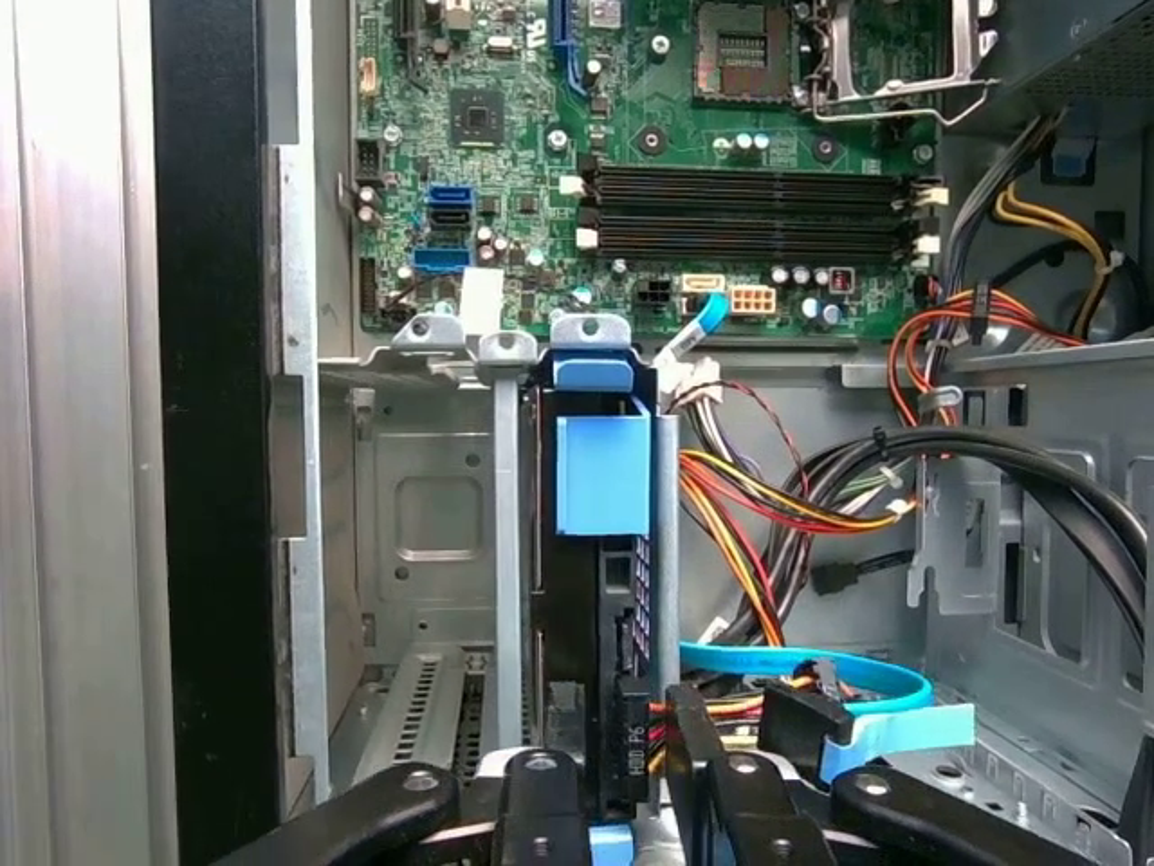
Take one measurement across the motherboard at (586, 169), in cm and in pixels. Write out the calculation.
Real size ≈ 23.9 cm
Edges: (354, 169), (931, 169)
Size in the image = 931 − 354 = 577 px
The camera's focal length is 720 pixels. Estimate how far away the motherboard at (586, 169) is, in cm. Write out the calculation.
Distance from the camera = focal length × real size ÷ size in the image = 720 × 23.9 ÷ 577 = 29.8 cm
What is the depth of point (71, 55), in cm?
28.7
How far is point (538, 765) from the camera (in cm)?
11.3
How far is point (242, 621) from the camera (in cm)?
13.3
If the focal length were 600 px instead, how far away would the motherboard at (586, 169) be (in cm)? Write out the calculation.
Distance from the camera = focal length × real size ÷ size in the image = 600 × 23.9 ÷ 577 = 24.9 cm
